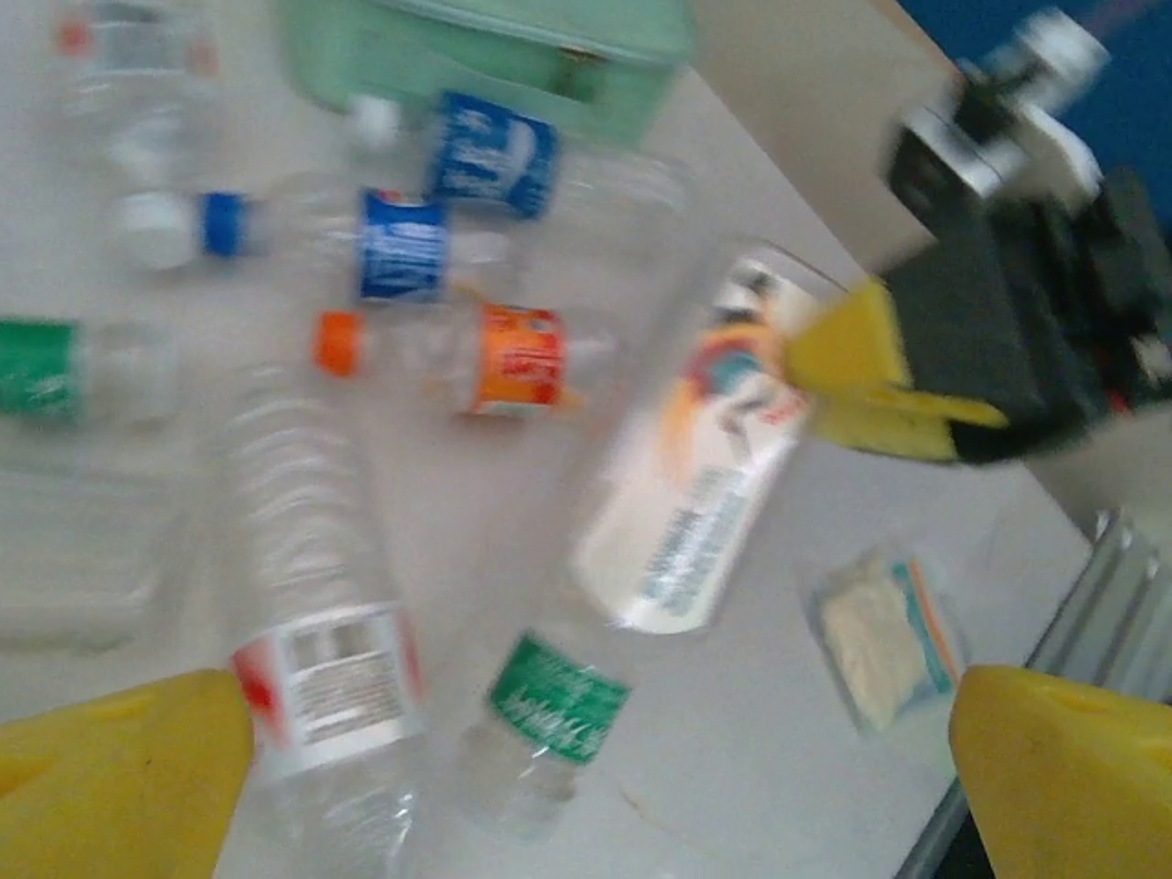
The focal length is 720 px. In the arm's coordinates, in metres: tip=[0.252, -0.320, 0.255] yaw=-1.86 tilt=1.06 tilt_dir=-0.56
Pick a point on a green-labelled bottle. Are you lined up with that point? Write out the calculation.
Green-labelled bottle: at (550, 705)
Spot straight below the gripper: (361, 810)
Offset right in the picture ≈ 0.045 m
Offset up in the picture ≈ 0.027 m
Picture right, in the arm's axes = (cos(yaw), sin(yaw)) = (cos(-1.86), sin(-1.86)) = (-0.285, -0.958)
Picture up, in the arm's axes = (-sin(yaw), cos(yaw)) = (0.958, -0.285)
Move = offset right × picture right + offset up × picture up = 0.045 × (-0.285, -0.958) + 0.027 × (0.958, -0.285) = (0.013, -0.051) m
New position = tip + move = (0.252, -0.320) + (0.013, -0.051) = (0.265, -0.371) m
Distance to move = √(0.013² + (-0.051)²) = 0.053 m
Lined up (within 0.02 m)? 0.053 ≥ 0.02, so no
